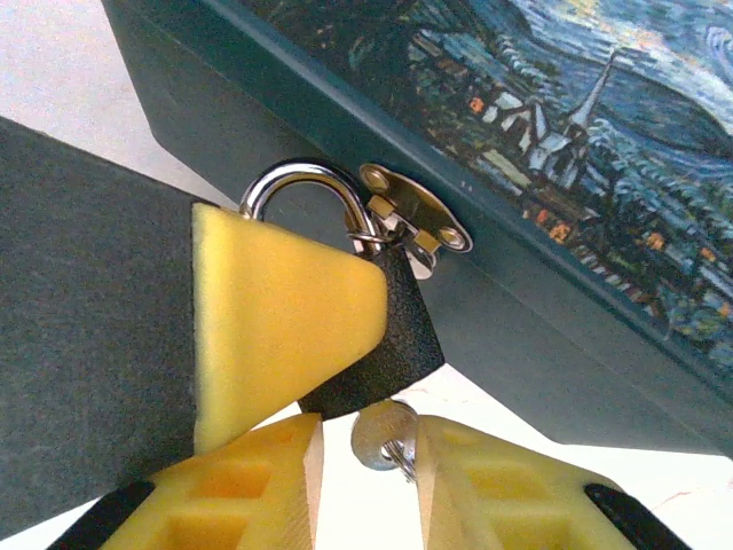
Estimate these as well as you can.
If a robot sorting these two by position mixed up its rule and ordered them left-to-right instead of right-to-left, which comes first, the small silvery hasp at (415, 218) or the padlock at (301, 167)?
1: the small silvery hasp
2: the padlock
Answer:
2
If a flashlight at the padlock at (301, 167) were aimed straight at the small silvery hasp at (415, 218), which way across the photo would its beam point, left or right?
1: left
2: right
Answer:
2
